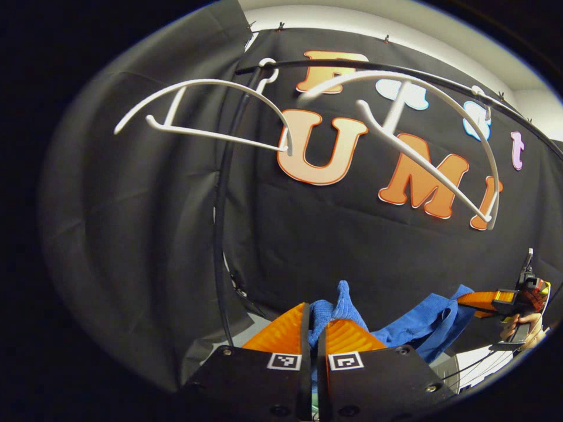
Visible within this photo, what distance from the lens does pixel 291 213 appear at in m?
0.752

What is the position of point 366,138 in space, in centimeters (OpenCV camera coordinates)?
(28.3, -29.2, 55.9)

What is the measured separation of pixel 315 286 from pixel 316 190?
52.9cm

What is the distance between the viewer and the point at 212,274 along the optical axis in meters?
0.881

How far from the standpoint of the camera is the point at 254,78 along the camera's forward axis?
0.805ft

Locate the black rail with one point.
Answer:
[386,68]

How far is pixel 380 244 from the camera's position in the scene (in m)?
0.651

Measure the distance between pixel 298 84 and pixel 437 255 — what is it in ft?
3.278

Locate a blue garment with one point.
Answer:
(410, 325)

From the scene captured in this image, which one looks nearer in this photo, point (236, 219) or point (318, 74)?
point (318, 74)

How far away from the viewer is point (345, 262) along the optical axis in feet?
2.400

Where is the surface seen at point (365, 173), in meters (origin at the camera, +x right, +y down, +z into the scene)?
(0.288, -0.154, 0.597)

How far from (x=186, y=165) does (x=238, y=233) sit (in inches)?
18.36

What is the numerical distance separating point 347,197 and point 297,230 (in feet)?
0.842

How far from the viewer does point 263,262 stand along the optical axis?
0.903 meters

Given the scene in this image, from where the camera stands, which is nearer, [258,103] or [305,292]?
[258,103]

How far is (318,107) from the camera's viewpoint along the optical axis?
578 mm

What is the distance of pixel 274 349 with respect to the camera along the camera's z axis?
0.248 ft

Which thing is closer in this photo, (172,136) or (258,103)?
(172,136)
